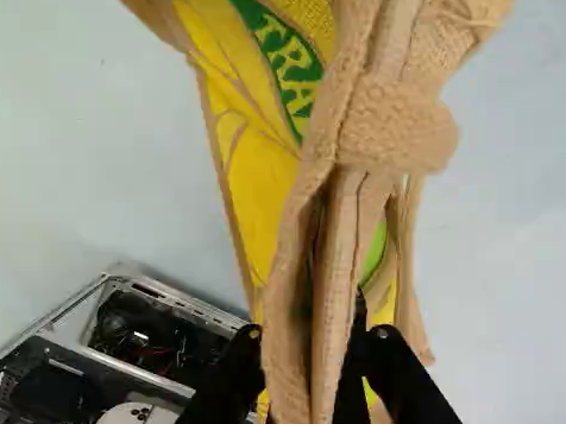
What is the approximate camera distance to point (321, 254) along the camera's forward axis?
0.083 meters

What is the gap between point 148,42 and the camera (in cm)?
67.8

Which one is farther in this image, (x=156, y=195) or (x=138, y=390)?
(x=156, y=195)

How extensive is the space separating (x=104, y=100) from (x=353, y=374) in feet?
2.687

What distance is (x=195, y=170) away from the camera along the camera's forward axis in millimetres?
744

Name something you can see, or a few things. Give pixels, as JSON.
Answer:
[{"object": "bag", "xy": [270, 156]}]

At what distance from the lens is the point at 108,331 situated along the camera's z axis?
27.13 inches

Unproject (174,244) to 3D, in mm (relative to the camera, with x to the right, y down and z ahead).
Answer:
(-283, 85, 791)

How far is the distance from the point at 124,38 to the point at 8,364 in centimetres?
65.8

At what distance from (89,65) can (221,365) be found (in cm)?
81.7

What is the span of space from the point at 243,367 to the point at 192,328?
0.681 m

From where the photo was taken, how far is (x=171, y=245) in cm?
79.2

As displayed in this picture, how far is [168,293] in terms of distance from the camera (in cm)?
74.0

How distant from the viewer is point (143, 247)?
2.613ft

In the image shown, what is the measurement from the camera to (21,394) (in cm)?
42.7

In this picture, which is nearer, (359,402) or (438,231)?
(359,402)

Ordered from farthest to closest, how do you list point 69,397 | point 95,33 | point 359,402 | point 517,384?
point 517,384 → point 95,33 → point 69,397 → point 359,402

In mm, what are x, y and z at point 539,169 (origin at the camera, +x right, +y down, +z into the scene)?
(706, -119, 702)
